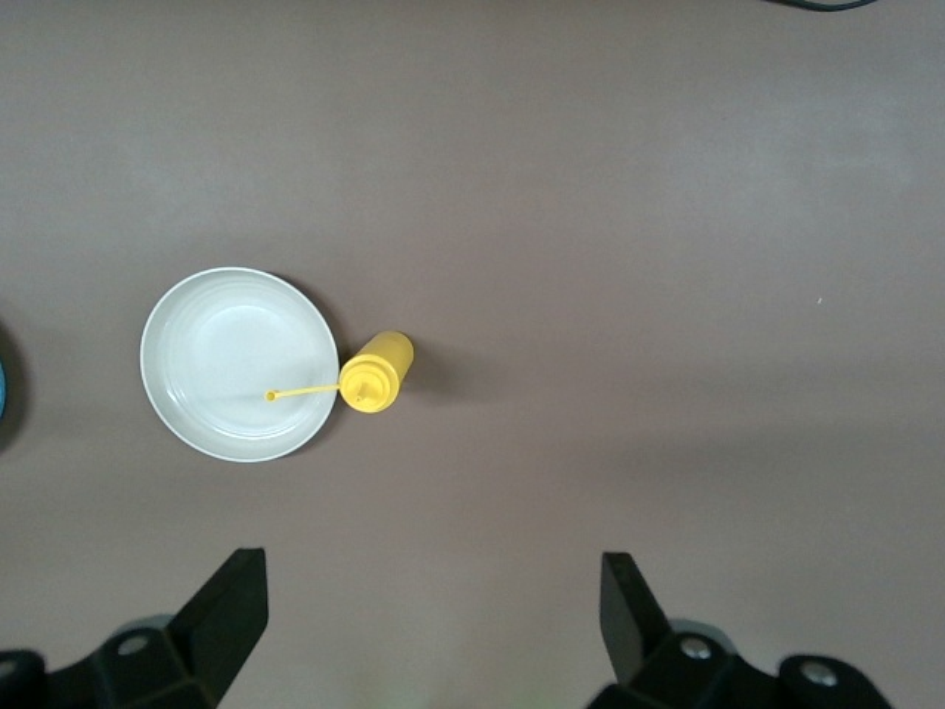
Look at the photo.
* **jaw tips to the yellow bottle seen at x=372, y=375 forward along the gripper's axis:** 11.0 inches
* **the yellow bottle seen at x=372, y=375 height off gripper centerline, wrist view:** 0.5 inches up
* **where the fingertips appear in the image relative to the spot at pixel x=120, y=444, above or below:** below
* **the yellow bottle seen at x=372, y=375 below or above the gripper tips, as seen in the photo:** above
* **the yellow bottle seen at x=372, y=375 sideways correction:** 2.6 inches to the left
